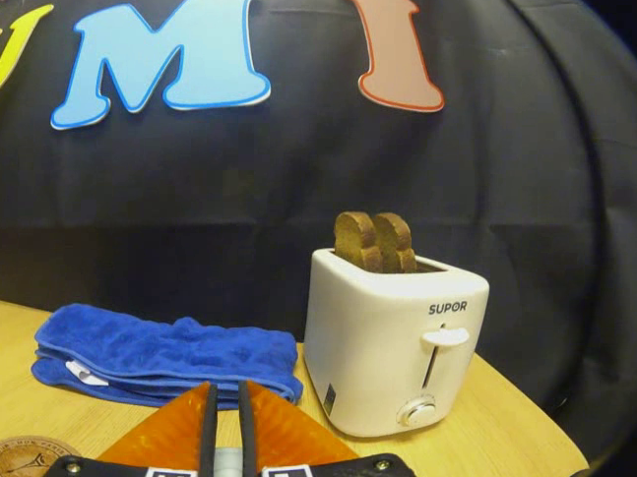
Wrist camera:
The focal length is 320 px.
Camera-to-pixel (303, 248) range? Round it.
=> 43 centimeters
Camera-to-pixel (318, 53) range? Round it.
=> 41 centimeters
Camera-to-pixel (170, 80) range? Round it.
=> 37 centimeters
